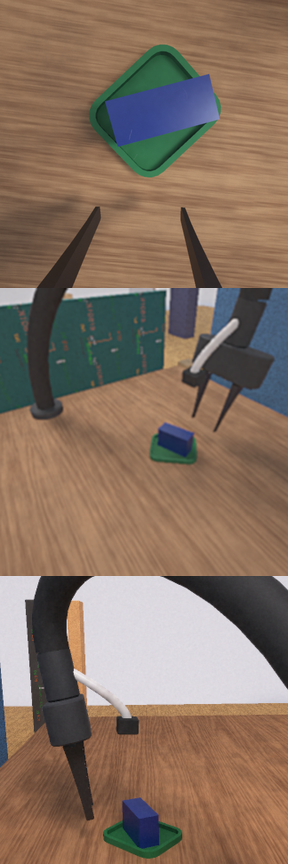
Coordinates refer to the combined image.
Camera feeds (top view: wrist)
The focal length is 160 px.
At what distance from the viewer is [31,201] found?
6.38 inches

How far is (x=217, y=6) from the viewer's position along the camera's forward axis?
0.519 ft

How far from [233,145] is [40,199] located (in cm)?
20.1

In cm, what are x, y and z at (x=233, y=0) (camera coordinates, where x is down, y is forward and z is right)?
(-13.9, 15.8, 8.6)

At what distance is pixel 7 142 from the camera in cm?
15.8

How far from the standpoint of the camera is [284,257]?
0.582 feet

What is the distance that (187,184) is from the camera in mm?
168

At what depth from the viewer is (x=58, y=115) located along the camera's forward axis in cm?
15.8

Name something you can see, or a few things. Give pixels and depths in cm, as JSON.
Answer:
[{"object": "tray", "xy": [142, 79], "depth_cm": 15.6}, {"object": "block", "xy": [162, 110], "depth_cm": 11.1}]

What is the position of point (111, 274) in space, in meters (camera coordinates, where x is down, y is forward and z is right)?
(0.136, 0.170, -0.033)

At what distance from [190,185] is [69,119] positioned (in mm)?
137

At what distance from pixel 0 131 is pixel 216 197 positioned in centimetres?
22.3

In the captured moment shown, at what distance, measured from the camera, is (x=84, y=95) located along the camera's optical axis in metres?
0.158

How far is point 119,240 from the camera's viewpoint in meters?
0.168

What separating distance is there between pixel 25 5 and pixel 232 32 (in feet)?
0.647
